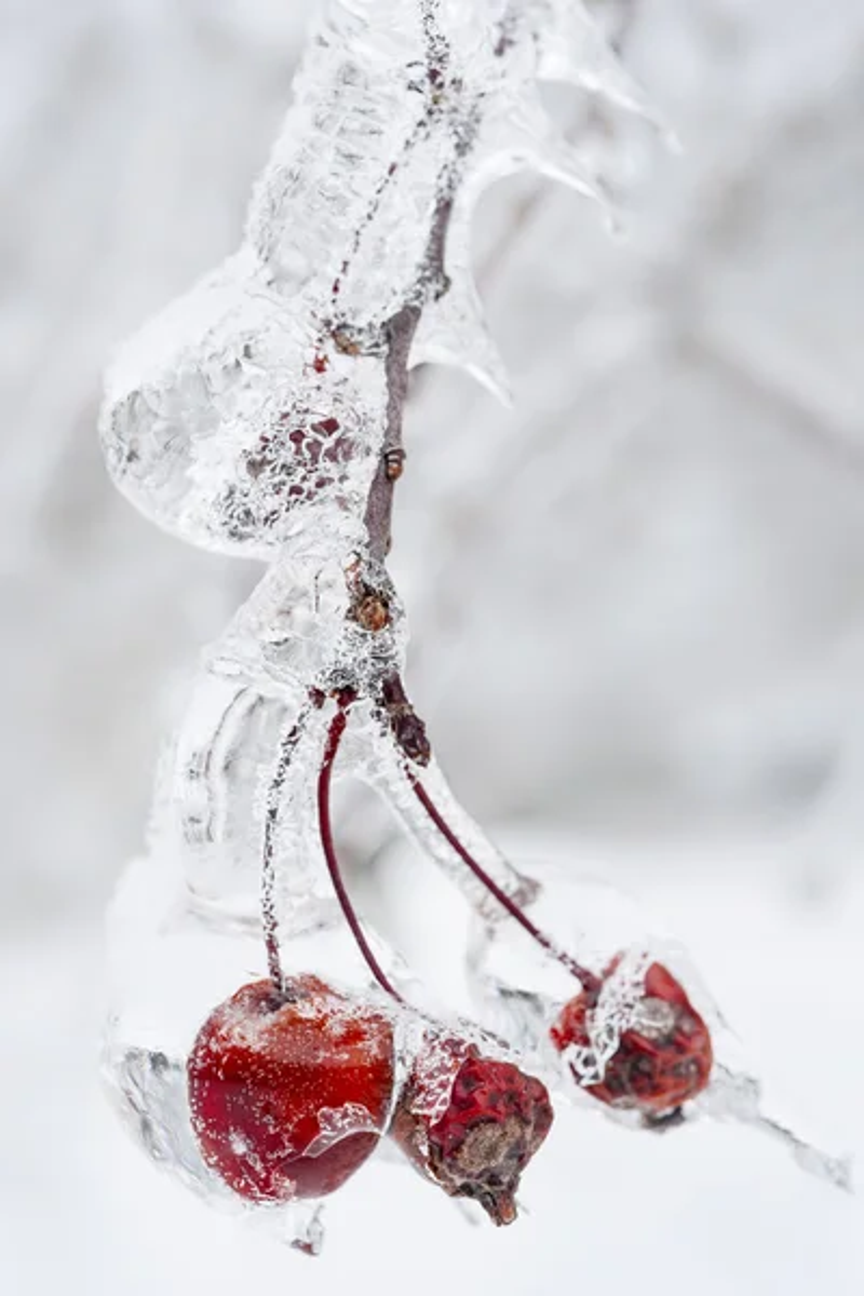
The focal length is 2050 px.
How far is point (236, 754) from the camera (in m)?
0.148
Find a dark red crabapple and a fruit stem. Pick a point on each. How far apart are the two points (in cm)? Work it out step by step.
Dark red crabapple: pixel (290, 1089), depth: about 13.4 cm
Fruit stem: pixel (333, 854), depth: about 14.0 cm
Difference across the image: about 1.5 cm
Depth difference = 14.0 - 13.4 = 0.6 cm
Total distance = sqrt(difference across the image^2 + depth difference^2) = sqrt(1.5^2 + 0.6^2) = 1.6 cm
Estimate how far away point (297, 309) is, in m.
0.152
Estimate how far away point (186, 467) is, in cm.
15.1
